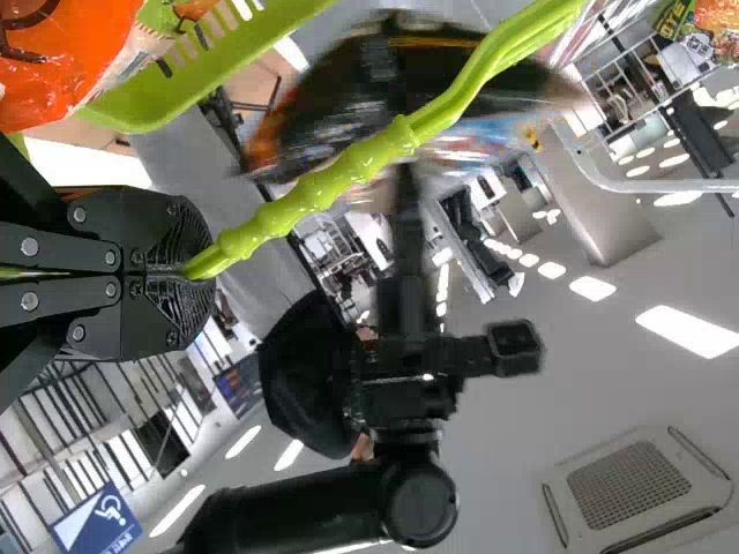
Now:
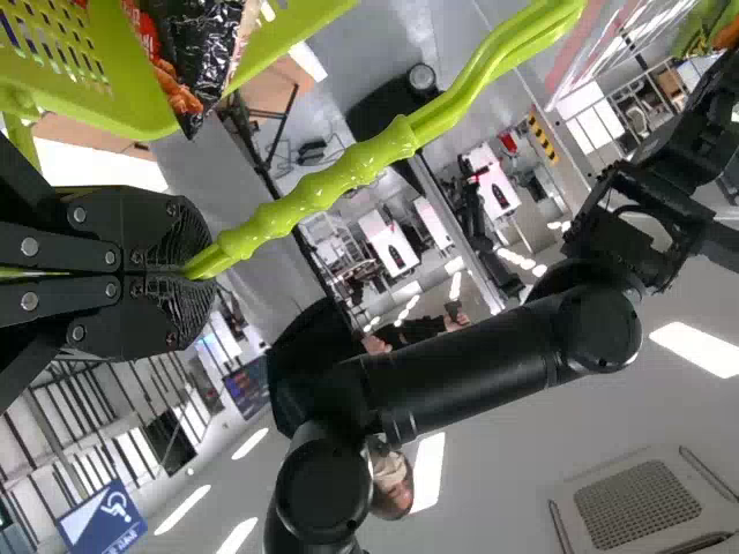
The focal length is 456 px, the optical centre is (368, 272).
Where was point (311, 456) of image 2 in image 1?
moved
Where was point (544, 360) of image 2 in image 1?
moved
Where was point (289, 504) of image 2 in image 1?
moved
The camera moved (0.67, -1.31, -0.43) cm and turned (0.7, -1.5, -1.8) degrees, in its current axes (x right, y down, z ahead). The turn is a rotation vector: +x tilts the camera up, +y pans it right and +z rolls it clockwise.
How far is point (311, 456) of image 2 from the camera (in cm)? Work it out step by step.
Same point in image 1: it moved, so can't triangulate
Estimated depth ~ 36.5 cm
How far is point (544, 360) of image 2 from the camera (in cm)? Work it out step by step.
Same point in image 1: it moved, so can't triangulate
Estimated depth ~ 38.9 cm
